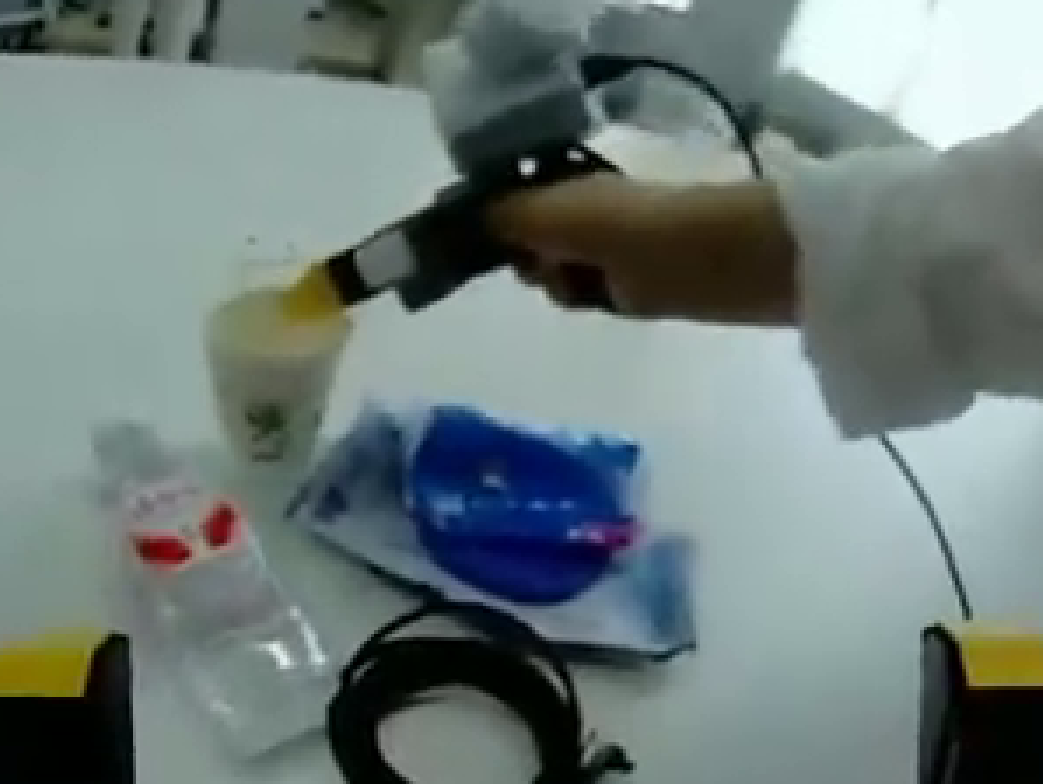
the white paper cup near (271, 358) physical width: 0.06 meters
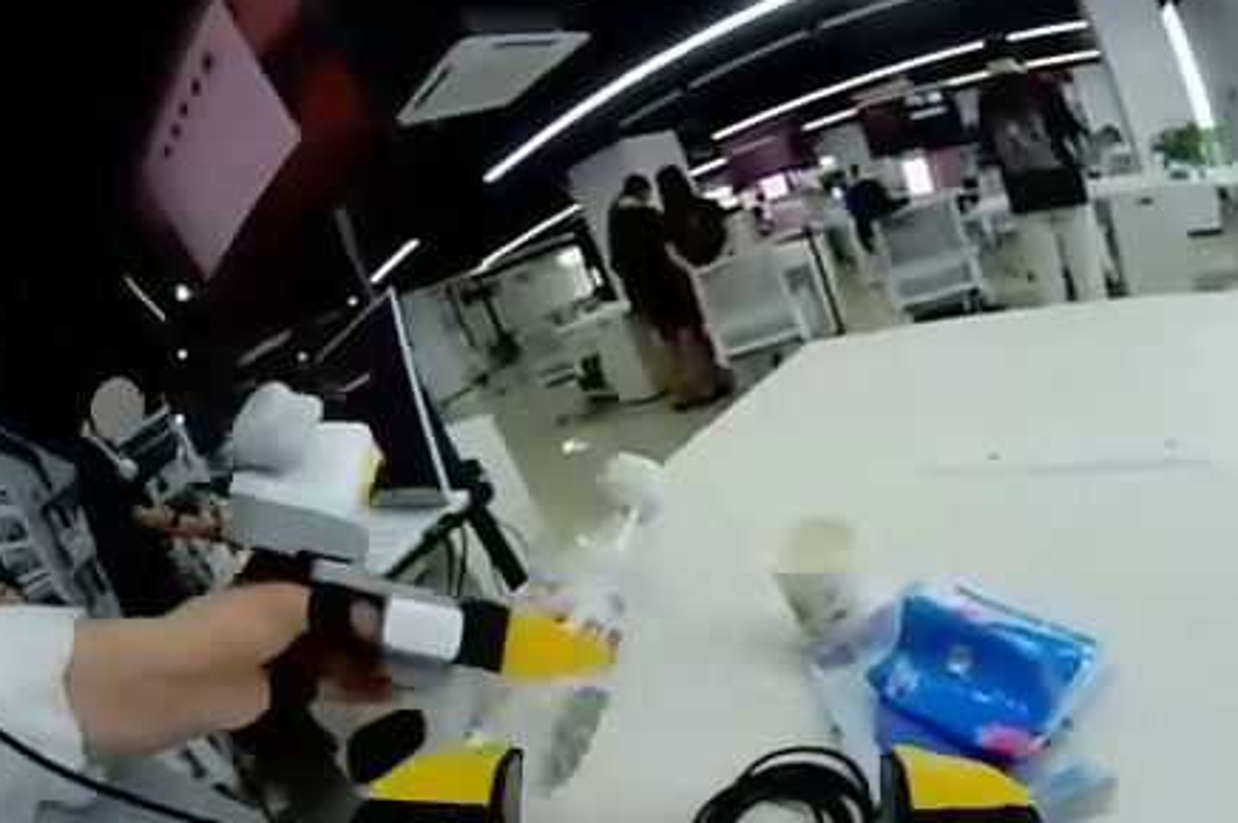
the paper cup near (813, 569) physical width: 0.06 meters
